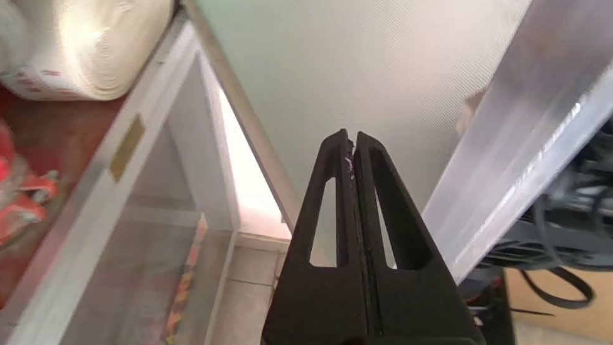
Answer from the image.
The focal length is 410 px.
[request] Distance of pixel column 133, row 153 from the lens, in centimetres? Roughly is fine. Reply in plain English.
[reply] 55 centimetres from the camera.
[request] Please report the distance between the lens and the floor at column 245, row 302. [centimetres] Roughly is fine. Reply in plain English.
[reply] Around 136 centimetres.
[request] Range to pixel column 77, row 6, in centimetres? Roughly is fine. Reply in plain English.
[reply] Around 43 centimetres.
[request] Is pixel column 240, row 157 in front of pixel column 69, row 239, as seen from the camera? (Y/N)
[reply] N.
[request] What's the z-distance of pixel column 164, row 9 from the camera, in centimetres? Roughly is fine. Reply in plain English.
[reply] Looks like 63 centimetres.
